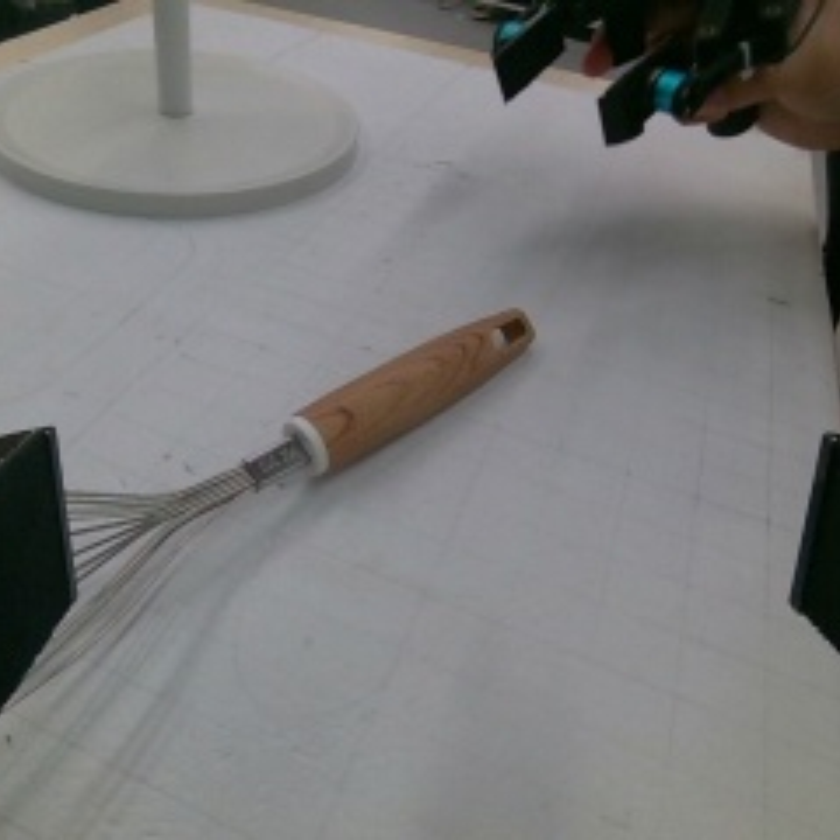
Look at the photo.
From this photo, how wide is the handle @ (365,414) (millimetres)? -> 22 mm
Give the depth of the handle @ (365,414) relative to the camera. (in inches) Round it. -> 10 in
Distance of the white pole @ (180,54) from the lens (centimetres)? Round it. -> 41 cm
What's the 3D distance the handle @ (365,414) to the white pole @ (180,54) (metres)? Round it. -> 0.27 m
